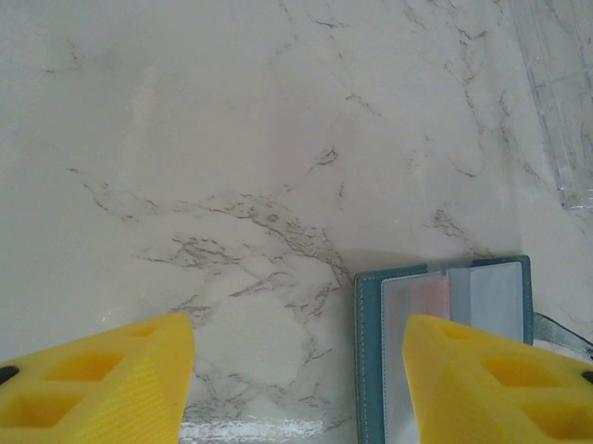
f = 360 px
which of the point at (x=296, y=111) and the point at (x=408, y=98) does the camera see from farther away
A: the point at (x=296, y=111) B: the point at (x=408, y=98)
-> B
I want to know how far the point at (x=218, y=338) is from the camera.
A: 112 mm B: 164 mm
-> B
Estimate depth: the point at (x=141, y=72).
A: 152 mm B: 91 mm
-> A
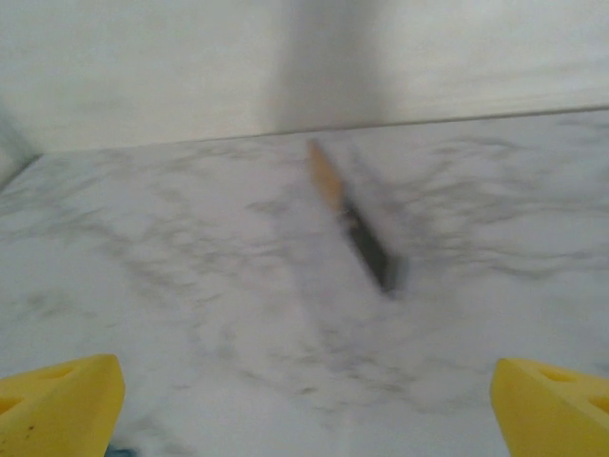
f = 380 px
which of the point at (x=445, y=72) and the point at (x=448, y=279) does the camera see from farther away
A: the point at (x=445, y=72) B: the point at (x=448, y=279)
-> A
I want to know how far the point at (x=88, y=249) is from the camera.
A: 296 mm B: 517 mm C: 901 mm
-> B
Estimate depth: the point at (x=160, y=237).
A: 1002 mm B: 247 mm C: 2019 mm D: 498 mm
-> D
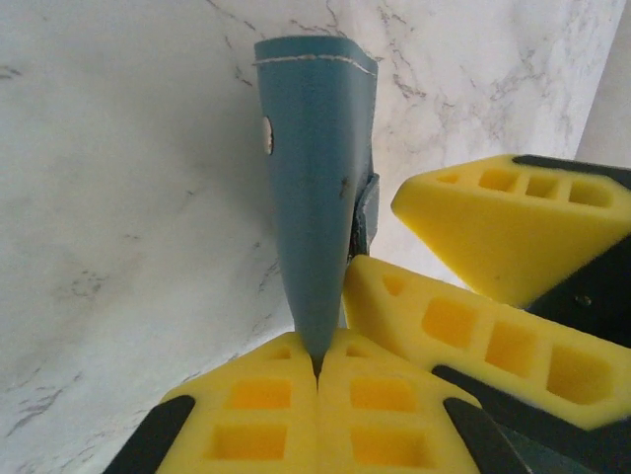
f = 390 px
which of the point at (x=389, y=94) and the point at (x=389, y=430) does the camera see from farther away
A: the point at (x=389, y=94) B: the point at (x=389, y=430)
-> A
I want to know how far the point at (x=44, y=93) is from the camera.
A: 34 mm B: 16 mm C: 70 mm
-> C
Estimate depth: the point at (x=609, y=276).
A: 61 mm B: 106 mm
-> B
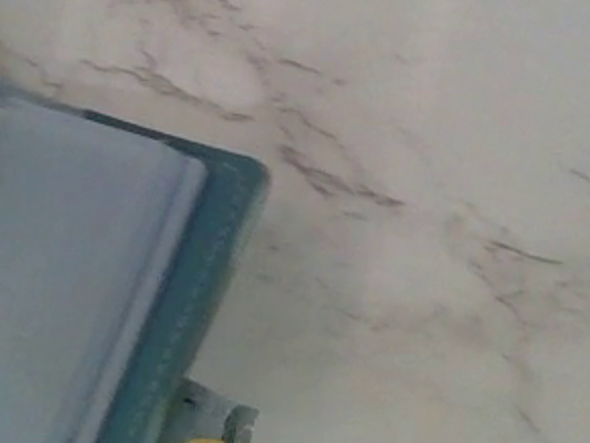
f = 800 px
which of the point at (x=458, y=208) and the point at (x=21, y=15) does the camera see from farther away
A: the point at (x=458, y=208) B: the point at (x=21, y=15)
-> B
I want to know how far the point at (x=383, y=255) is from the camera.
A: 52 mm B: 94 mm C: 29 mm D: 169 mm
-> D
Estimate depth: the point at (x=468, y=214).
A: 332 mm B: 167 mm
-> B
